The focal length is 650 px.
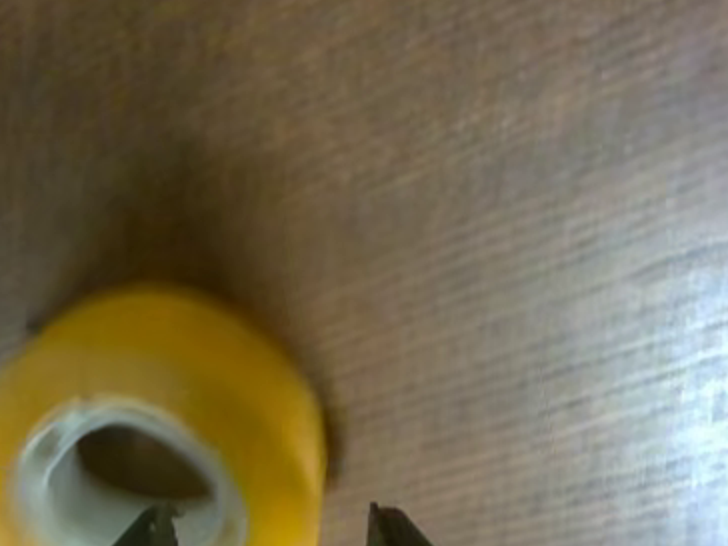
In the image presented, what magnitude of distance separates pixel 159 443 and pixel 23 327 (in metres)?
0.03

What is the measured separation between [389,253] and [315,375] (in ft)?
0.07

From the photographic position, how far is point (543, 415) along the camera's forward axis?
4.01 inches

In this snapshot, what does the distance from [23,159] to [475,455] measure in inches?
3.23

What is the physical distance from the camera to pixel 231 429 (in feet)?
0.27

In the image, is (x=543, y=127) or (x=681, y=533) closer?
(x=543, y=127)

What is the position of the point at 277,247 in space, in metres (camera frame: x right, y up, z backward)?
(-0.013, 0.004, -0.093)

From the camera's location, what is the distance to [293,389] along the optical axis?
0.311 feet

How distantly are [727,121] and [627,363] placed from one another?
1.36 inches

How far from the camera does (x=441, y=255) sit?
0.09 meters

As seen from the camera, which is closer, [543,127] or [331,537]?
[543,127]

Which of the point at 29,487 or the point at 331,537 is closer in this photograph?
the point at 29,487

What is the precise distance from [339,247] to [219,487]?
0.04 metres

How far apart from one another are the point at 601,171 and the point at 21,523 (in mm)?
96

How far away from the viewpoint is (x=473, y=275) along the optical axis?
9.5 cm

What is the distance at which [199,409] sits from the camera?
0.08 metres

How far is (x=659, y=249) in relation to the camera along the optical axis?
0.09m

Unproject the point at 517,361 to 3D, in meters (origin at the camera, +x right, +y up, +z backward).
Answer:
(0.022, -0.013, -0.099)

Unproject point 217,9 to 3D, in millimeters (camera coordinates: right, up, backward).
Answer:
(-19, 34, -83)

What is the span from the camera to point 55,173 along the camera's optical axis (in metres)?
0.09

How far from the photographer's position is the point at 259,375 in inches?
3.50
